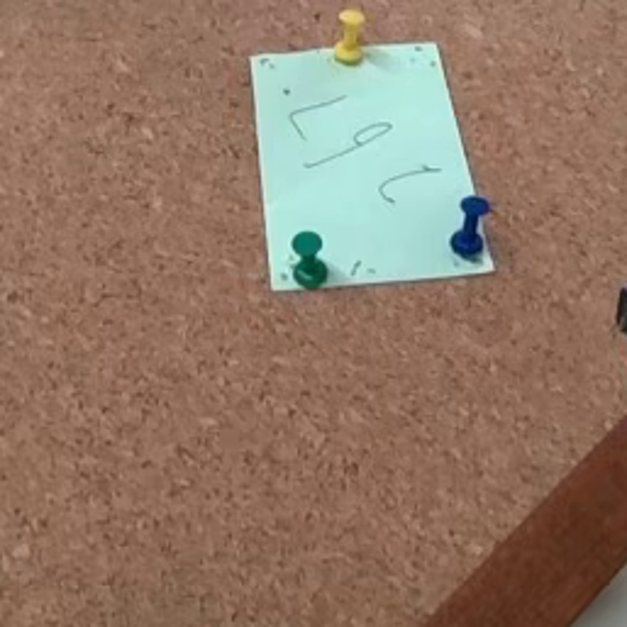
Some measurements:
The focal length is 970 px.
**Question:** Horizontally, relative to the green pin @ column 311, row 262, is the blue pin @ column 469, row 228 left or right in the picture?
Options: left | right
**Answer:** right

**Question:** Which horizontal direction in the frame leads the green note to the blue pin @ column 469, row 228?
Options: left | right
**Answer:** right

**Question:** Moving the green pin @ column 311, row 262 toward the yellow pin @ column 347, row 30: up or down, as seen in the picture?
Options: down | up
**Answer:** up

